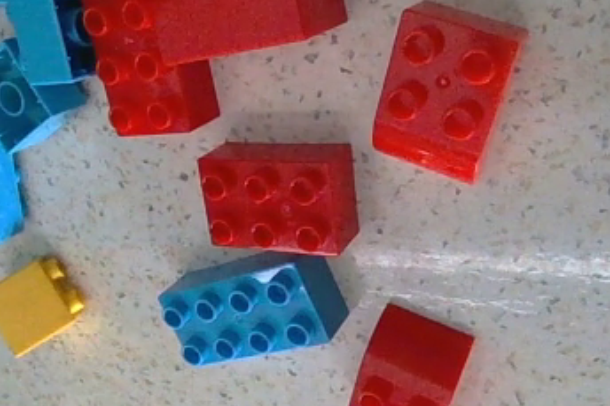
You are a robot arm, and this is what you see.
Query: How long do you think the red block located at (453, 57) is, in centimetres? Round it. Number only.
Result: 4
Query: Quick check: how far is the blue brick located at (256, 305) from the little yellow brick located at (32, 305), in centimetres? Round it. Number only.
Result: 11
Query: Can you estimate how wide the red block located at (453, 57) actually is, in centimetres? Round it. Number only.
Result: 3
